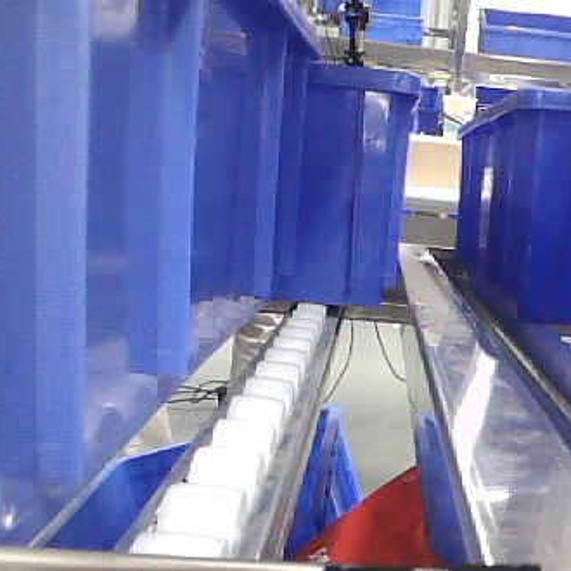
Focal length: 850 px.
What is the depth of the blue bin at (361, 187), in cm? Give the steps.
Physical size ≈ 8.0 cm
Endpoints: (302, 180), (402, 193)
Apparent size = √((402 - 302)² + (193 - 180)²) = 101 px
Depth = focal length × physical size / apparent size = 850 × 8.0 / 101 = 67.3 cm
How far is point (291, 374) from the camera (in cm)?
49.4
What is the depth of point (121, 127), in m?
0.27
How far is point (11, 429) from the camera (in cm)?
21.8
